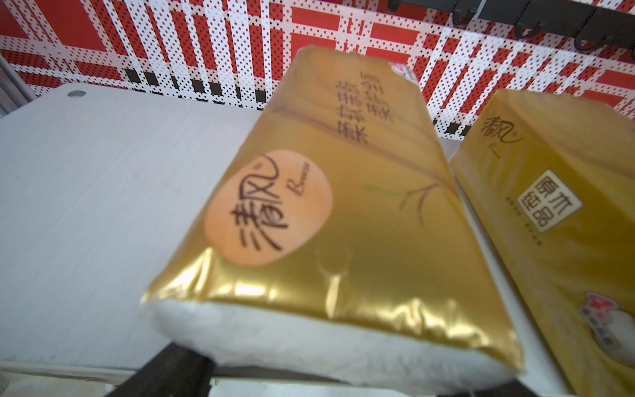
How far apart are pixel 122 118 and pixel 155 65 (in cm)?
26.4

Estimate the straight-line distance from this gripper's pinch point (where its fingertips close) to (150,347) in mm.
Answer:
72

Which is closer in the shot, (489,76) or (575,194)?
(575,194)

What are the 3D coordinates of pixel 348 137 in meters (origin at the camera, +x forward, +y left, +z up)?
(0.082, -0.010, 0.020)

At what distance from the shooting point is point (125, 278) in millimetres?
109

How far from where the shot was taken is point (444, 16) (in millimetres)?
314

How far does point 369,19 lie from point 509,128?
27.0 cm

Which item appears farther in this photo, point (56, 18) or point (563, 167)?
point (56, 18)

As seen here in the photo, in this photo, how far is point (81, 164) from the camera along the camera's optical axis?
151mm

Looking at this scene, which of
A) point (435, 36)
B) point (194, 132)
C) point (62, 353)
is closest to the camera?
point (62, 353)

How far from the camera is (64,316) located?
0.10 m

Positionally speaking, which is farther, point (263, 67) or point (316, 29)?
point (263, 67)

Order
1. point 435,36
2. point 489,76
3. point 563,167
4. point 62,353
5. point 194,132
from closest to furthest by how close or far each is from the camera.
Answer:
point 62,353 < point 563,167 < point 194,132 < point 435,36 < point 489,76

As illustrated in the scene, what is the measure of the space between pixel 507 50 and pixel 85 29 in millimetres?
644

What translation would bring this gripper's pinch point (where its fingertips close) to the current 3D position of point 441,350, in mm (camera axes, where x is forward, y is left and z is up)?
(-49, -25, 21)

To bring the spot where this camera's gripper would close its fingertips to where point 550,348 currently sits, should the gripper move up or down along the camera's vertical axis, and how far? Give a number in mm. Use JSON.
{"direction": "down", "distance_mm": 23}

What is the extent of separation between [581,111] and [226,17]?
1.321 ft

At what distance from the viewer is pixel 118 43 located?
353mm

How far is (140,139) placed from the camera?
6.82 inches

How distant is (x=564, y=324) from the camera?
10.5 cm

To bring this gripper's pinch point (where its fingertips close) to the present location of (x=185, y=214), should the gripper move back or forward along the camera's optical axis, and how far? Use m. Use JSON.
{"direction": "forward", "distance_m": 0.040}

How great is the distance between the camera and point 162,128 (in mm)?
185

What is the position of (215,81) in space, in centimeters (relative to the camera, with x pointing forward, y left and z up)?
(39.4, 18.6, 18.9)

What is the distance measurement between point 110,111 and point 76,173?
7.3 centimetres

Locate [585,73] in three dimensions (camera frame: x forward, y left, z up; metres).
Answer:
(0.357, -0.425, 0.185)

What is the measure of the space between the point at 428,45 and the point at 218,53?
330 millimetres

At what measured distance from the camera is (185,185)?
0.15 metres
